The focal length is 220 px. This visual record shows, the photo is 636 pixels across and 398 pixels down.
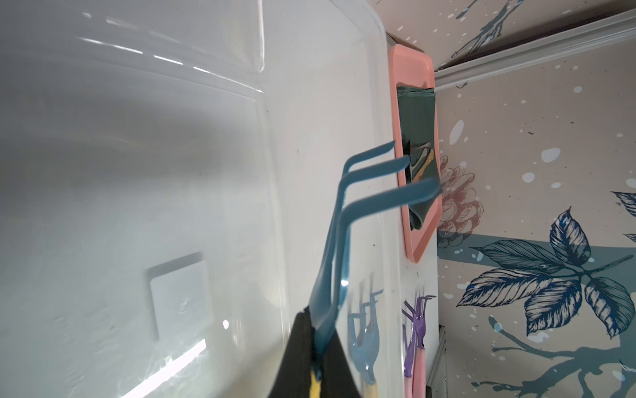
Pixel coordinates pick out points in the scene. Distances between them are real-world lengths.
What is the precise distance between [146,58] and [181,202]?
0.247 ft

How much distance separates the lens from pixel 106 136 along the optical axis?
108 mm

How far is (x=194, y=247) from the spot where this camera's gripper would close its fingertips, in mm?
89

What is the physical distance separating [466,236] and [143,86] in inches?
31.07

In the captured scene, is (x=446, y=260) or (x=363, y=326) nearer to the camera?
(x=363, y=326)

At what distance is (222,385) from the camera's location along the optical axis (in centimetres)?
15.4

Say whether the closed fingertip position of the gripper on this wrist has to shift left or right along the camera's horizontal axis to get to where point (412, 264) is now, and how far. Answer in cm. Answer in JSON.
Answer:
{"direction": "right", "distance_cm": 20.9}

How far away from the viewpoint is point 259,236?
175 millimetres

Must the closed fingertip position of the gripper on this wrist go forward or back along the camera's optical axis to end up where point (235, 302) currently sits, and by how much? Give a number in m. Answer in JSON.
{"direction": "forward", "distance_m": 0.065}

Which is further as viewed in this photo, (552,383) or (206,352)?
(552,383)

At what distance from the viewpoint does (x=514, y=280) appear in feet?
1.983

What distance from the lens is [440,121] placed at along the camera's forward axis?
2.190 feet

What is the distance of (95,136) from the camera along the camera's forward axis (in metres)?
0.106

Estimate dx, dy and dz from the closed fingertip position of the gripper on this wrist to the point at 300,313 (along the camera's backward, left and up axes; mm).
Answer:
(4, 6, 5)

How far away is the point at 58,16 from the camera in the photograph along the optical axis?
9.7 cm

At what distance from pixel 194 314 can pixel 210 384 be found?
0.049 m

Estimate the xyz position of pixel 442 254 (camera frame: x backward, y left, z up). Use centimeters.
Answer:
(-71.3, -41.1, -17.9)

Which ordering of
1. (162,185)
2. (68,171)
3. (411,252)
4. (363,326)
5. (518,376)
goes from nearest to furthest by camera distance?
(68,171) → (162,185) → (363,326) → (411,252) → (518,376)

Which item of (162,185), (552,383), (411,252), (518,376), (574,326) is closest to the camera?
(162,185)

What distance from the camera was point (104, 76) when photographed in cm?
10.8

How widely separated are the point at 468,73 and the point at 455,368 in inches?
33.62

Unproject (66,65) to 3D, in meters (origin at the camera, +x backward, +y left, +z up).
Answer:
(-0.098, 0.110, 0.053)

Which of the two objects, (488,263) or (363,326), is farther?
(488,263)

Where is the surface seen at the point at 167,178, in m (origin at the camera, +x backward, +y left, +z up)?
(-0.128, 0.084, 0.008)

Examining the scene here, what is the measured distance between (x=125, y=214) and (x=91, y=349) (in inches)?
2.37

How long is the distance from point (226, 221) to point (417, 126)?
1.425 feet

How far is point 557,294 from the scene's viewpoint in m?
0.553
